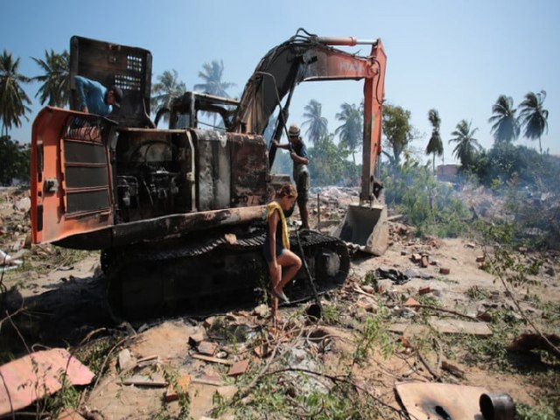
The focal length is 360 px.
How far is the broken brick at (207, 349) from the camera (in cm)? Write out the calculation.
Edge pixels: (196, 348), (217, 348)
True span ≈ 21.0 cm
Apparent span = 217 − 196 = 21 px
Distance = focal length × true span ÷ apparent span = 360 × 21.0 ÷ 21 = 360.0 cm
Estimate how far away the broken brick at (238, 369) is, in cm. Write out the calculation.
Edge pixels: (228, 371), (249, 365)
True span ≈ 19.7 cm
Apparent span = √((249 − 228)² + (371 − 365)²) = 22 px
Distance = focal length × true span ÷ apparent span = 360 × 19.7 ÷ 22 = 322.4 cm
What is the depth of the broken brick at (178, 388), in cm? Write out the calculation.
Edge pixels: (164, 398), (191, 377)
True span ≈ 26.9 cm
Apparent span = √((191 − 164)² + (398 − 377)²) = 34 px
Distance = focal length × true span ÷ apparent span = 360 × 26.9 ÷ 34 = 284.8 cm
